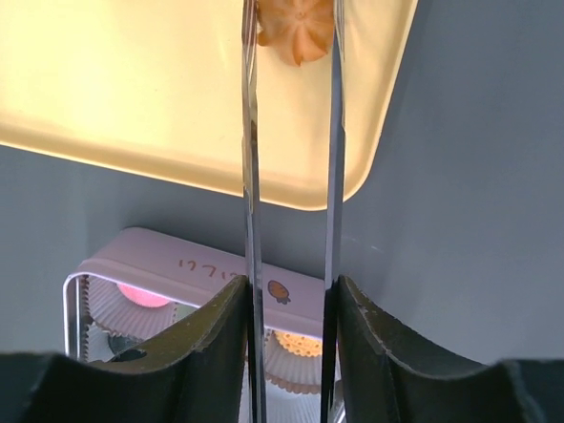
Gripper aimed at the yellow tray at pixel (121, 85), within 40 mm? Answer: No
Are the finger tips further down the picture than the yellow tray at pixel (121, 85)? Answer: Yes
